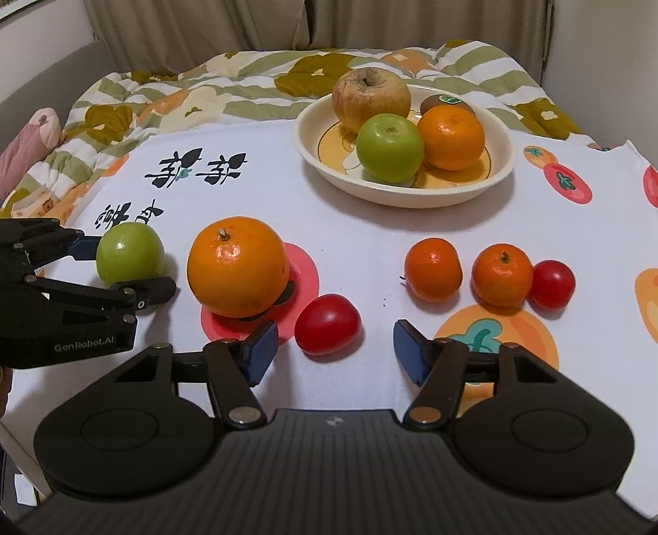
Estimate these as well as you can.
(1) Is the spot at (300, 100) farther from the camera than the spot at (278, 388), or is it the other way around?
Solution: The spot at (300, 100)
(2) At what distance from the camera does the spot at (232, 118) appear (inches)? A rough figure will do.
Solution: Approximately 28 in
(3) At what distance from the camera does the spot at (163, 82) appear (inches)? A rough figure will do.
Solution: Approximately 41 in
